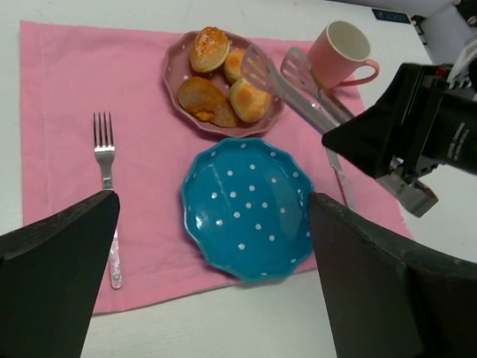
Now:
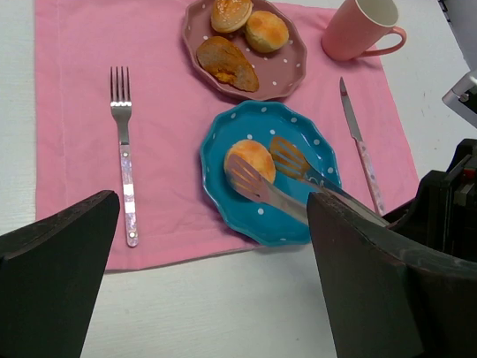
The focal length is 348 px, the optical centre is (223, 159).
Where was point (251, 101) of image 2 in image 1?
[230, 138]
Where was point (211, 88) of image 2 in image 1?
[192, 127]
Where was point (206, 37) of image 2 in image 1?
[186, 77]
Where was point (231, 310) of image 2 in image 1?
[215, 347]
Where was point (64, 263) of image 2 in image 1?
on the gripper
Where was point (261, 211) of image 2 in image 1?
[242, 246]
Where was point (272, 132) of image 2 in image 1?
[252, 167]
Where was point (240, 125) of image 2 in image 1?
[221, 162]
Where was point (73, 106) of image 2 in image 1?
[58, 153]
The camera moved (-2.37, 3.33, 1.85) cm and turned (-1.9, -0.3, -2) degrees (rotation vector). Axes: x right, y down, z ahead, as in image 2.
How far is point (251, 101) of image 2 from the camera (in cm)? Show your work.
In image 1: (230, 138)
Lens distortion: small
Corrected for the turn = (230, 138) rotated by (1.9, 0.3, 2) degrees = (233, 127)
Disparity in y = 127 - 101 = 26 px
Pixels from centre = 127 - 159 = -32 px
Depth = (focal length * move down - pixels from centre * move ahead) / disparity = (348 * 3.33 - (-32) * 1.85) / 26 = (1158.84 - (-59.2)) / 26 = 1218.04 / 26 = 46.8 cm
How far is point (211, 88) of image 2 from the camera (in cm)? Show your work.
In image 1: (192, 127)
Lens distortion: small
Corrected for the turn = (192, 127) rotated by (1.9, 0.3, 2) degrees = (195, 114)
Disparity in y = 114 - 88 = 26 px
Pixels from centre = 114 - 159 = -45 px
Depth = (focal length * move down - pixels from centre * move ahead) / disparity = (348 * 3.33 - (-45) * 1.85) / 26 = (1158.84 - (-83.25)) / 26 = 1242.09 / 26 = 47.8 cm
